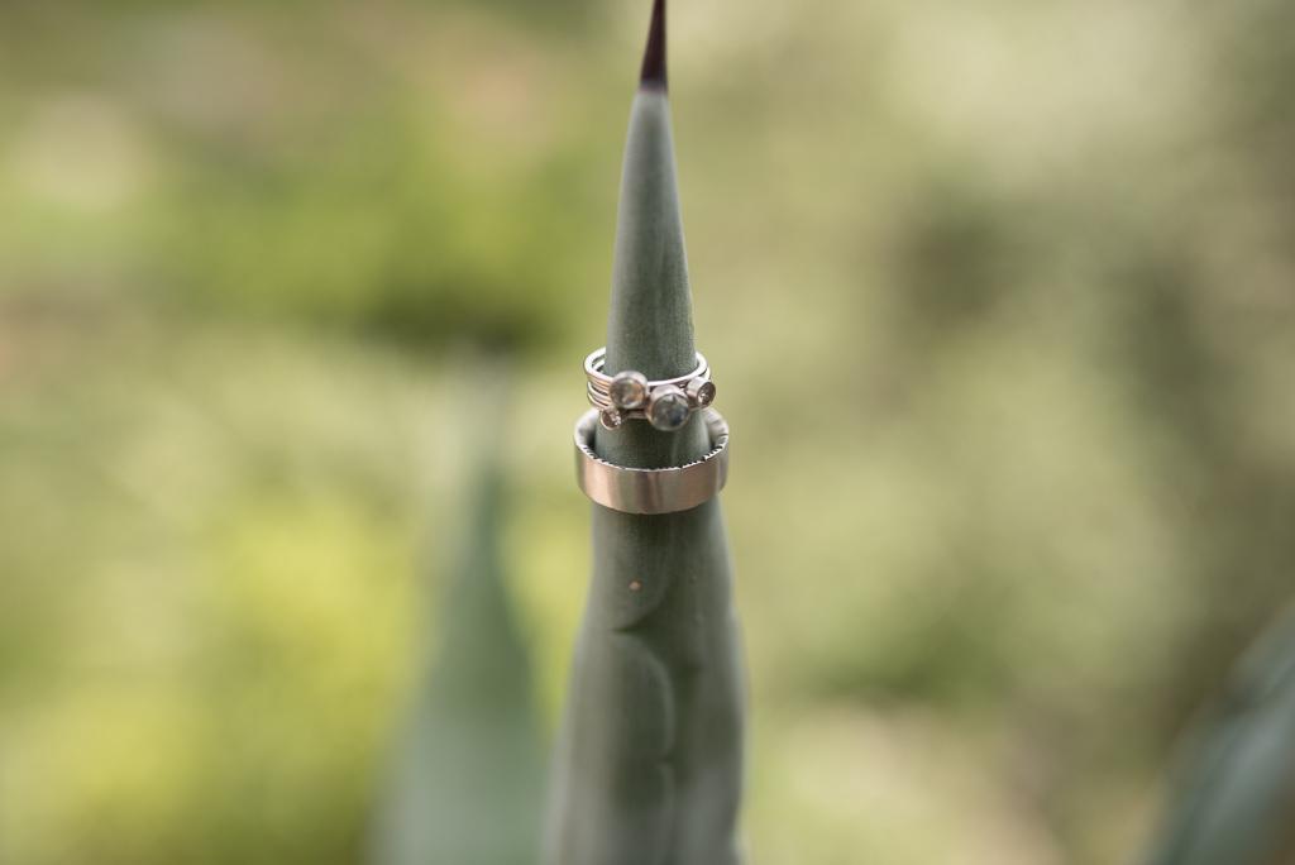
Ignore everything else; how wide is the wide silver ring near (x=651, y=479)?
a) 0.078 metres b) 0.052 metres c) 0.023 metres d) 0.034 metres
c) 0.023 metres
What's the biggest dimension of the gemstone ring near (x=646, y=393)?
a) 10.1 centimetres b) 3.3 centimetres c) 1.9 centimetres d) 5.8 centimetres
c) 1.9 centimetres
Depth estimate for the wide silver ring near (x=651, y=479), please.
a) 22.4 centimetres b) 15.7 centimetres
a) 22.4 centimetres
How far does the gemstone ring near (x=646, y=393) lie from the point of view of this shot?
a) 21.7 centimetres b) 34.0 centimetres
a) 21.7 centimetres
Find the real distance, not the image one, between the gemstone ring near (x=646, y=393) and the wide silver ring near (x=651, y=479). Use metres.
0.014 metres
